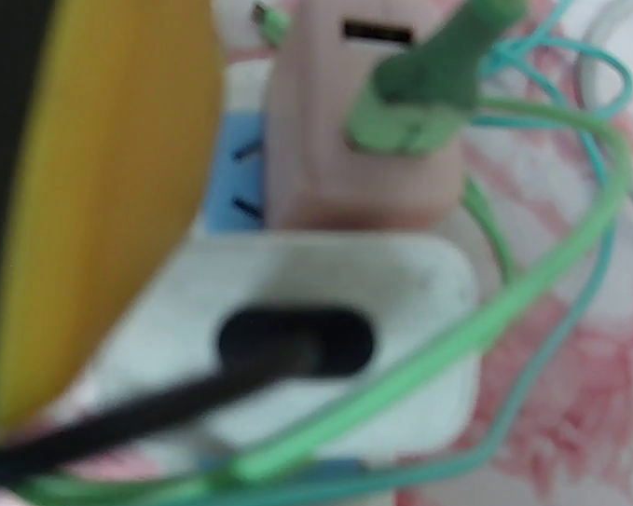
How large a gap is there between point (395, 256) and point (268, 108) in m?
0.057

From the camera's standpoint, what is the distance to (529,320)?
0.165 meters

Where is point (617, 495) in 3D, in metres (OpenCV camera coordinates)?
(0.091, 0.069, 0.155)

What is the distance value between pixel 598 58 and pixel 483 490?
5.59 inches

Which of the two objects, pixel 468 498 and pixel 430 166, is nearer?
pixel 430 166

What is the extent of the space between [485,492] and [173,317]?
118mm

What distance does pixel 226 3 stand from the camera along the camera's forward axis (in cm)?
18.0

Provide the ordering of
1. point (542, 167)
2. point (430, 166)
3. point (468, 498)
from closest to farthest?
point (430, 166) → point (468, 498) → point (542, 167)

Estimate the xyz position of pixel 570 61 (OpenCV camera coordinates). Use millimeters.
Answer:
(86, -64, 187)

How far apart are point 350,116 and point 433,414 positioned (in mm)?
42

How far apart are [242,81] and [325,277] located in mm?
116

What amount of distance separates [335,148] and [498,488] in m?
0.112

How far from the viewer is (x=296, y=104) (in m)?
0.097

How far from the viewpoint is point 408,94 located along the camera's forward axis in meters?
0.074

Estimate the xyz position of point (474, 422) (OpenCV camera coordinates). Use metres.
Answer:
(0.043, 0.044, 0.158)

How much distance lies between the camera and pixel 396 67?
73mm

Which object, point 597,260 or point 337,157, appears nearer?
point 337,157

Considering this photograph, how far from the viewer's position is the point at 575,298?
0.549 feet

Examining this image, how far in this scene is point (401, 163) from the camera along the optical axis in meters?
0.090

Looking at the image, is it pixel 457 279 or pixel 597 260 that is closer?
pixel 457 279

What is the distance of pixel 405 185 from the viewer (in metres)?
0.090

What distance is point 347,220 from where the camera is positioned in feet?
0.302

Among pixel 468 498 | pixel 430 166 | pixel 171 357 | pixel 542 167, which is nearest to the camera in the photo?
pixel 171 357
